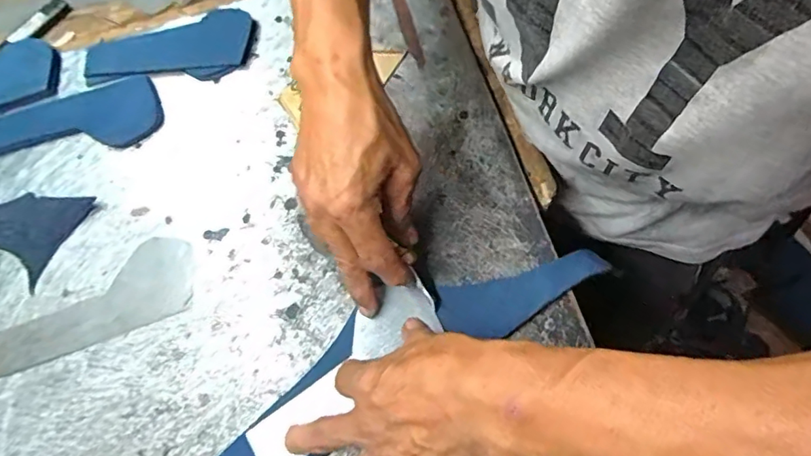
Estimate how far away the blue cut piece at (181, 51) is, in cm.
48.9
